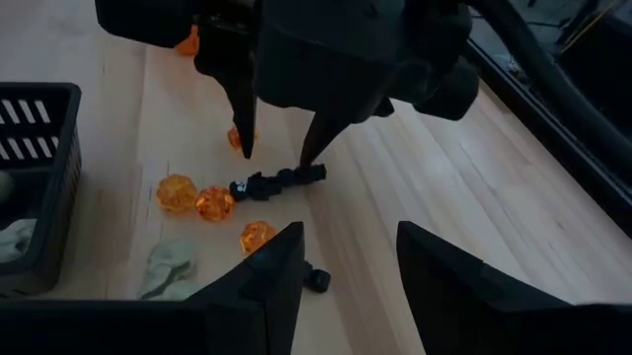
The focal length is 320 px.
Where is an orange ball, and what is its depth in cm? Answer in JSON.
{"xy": [215, 201], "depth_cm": 20.2}
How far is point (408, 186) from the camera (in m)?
0.258
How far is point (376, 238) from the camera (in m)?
0.220
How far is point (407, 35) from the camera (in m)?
0.106
